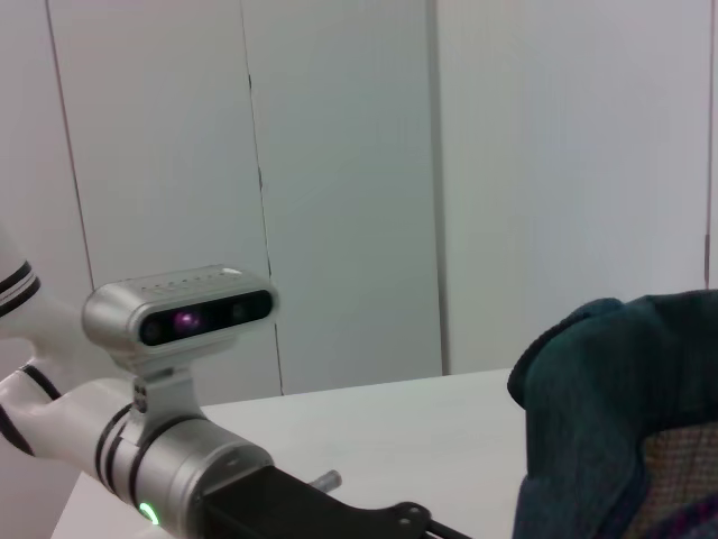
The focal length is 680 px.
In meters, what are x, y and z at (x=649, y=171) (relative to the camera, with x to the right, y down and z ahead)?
(0.289, -0.104, 0.702)

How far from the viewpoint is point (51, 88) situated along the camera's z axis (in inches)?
49.15

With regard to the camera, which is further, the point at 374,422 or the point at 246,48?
the point at 246,48

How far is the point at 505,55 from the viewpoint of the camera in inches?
39.88

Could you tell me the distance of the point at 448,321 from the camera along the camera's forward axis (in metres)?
1.433

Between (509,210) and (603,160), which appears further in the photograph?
(509,210)

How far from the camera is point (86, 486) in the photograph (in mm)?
544

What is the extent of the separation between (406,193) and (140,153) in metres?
0.524

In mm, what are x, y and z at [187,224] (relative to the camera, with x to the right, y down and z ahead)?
(-350, -95, 1334)

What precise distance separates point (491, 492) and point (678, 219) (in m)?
0.344

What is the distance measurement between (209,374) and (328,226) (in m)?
0.391

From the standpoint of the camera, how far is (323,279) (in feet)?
4.582

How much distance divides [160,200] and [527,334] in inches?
29.15

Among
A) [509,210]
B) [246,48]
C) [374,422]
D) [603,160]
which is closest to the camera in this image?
[374,422]

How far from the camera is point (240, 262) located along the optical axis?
1.363 m

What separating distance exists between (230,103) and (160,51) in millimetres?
155

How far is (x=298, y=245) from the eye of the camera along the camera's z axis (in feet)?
4.521

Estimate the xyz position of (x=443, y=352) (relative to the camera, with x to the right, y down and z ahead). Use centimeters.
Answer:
(16.7, 17.2, 146.6)

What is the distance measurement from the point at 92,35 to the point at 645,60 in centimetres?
99.3

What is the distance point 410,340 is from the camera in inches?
56.88

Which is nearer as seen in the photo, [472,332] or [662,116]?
[662,116]

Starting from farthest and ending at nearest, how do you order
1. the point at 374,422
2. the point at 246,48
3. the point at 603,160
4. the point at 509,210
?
the point at 246,48 → the point at 509,210 → the point at 603,160 → the point at 374,422

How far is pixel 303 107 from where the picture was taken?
1340 mm
